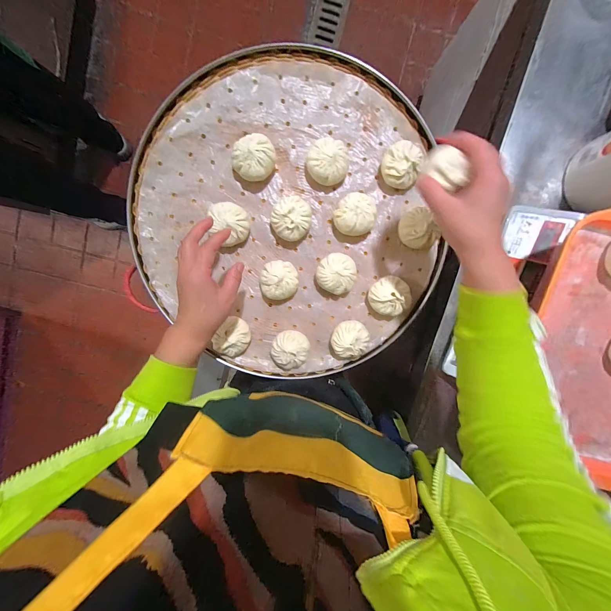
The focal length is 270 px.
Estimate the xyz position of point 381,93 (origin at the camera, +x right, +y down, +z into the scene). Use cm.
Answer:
(12.1, -33.8, 42.2)

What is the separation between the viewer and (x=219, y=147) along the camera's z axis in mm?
433

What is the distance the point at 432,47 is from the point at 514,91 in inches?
41.00

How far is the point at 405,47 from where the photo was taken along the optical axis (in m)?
1.069

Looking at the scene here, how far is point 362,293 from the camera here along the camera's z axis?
48.1 centimetres

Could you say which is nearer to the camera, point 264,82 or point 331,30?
point 264,82

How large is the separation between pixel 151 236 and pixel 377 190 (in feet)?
1.291

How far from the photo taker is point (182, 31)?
1006mm

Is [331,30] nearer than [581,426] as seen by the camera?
No

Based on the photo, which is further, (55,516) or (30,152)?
(30,152)

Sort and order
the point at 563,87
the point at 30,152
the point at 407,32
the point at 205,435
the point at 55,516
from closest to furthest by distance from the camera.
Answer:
the point at 55,516 → the point at 205,435 → the point at 563,87 → the point at 30,152 → the point at 407,32

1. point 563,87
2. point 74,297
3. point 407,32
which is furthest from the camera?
point 74,297

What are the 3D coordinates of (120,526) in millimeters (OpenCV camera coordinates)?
(-125, 150, 180)

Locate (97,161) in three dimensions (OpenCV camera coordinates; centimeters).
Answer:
(-92.0, -63.9, 117.4)

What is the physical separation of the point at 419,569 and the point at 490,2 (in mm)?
1115

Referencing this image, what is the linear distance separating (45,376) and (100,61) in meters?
1.412

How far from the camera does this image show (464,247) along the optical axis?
300 mm

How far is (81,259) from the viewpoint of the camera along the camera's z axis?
3.983 ft

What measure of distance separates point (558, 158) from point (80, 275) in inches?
66.56

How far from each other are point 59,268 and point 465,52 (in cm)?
174.7

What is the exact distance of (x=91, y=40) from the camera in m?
1.021

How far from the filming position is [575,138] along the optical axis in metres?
0.476

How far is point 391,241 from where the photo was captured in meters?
0.469
